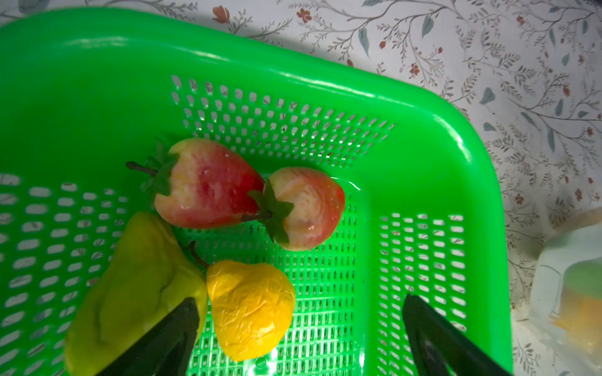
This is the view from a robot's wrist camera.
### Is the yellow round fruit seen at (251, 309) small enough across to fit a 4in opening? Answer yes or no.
Yes

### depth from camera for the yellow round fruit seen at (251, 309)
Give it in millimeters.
Approx. 126mm

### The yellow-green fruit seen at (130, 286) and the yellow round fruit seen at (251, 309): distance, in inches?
Approx. 2.5in

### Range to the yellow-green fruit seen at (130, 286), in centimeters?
Approx. 11.0cm

